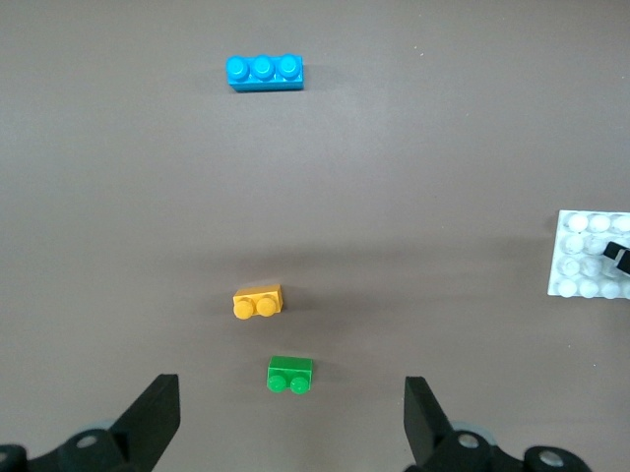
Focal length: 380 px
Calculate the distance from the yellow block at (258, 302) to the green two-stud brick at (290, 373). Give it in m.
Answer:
They're about 0.114 m apart.
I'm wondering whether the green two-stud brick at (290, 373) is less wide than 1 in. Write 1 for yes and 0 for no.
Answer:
0
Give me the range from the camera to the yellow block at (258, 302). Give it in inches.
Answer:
20.5 in.
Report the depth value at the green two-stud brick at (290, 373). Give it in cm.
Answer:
Depth: 54.1 cm.
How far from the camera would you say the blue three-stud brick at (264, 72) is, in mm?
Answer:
455 mm, roughly.
